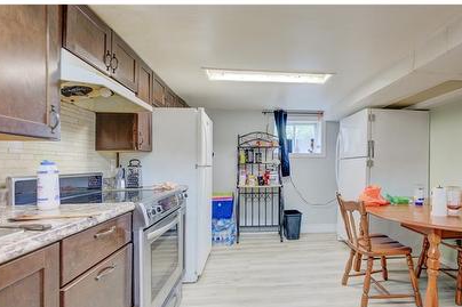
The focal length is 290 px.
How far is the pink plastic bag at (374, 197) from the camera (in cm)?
285.7
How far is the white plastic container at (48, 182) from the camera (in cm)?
129.3
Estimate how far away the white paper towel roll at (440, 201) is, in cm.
211.7
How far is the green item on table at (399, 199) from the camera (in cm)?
300.2
